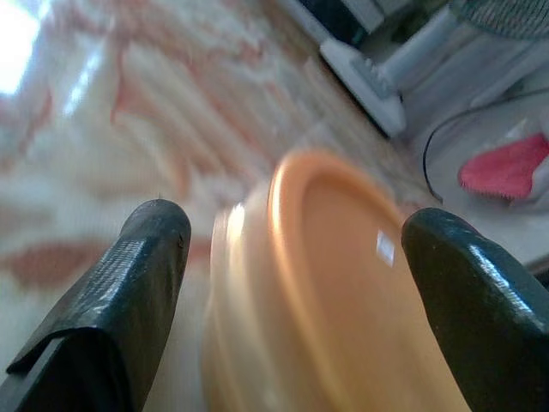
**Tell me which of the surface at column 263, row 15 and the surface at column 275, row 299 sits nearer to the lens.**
The surface at column 263, row 15 and the surface at column 275, row 299 differ in depth, and the closer of them is the surface at column 275, row 299.

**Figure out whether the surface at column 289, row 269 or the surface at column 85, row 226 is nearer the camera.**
When the surface at column 85, row 226 and the surface at column 289, row 269 are compared by distance to the camera, the closer is the surface at column 289, row 269.

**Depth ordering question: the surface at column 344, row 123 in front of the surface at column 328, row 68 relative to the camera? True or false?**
true

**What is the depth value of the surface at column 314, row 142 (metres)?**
The surface at column 314, row 142 appears at a camera distance of 0.343 metres.

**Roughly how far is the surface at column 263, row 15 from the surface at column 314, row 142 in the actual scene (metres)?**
distance from the surface at column 263, row 15 to the surface at column 314, row 142 is roughly 0.299 metres

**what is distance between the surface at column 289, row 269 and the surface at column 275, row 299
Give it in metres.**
Measured in 3D, the distance from the surface at column 289, row 269 to the surface at column 275, row 299 is 0.007 metres.

